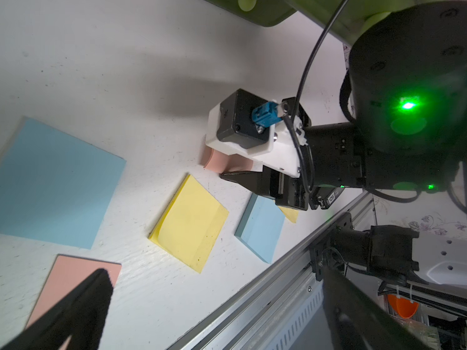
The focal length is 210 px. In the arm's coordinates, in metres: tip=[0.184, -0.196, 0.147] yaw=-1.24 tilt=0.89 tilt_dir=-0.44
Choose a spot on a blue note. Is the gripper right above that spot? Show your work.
Blue note: at (45, 183)
Spot straight below the gripper: (127, 231)
Gap right in the picture ≈ -0.063 m
Gap up in the picture ≈ 0.042 m
Picture right, in the arm's axes = (cos(yaw), sin(yaw)) = (cos(-1.24), sin(-1.24)) = (0.325, -0.946)
Picture up, in the arm's axes = (-sin(yaw), cos(yaw)) = (0.946, 0.325)
Move = gap right * picture right + gap up * picture up = -0.063 * (0.325, -0.946) + 0.042 * (0.946, 0.325) = (0.019, 0.073) m
Target = tip + move = (0.184, -0.196) + (0.019, 0.073) = (0.203, -0.123) m
Length of the move = sqrt(0.019^2 + 0.073^2) = 0.075 m
Lined up (within 0.02 m)? 0.075 >= 0.02, so no
